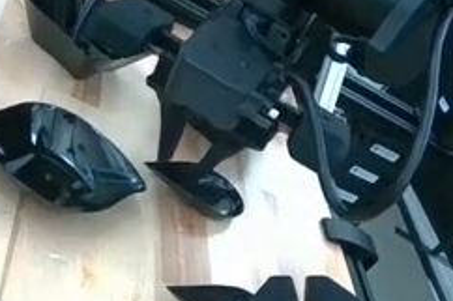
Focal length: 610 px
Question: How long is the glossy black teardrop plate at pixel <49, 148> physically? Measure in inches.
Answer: ~3.3 inches

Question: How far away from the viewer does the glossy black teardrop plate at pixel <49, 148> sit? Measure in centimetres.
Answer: ~36.2 centimetres

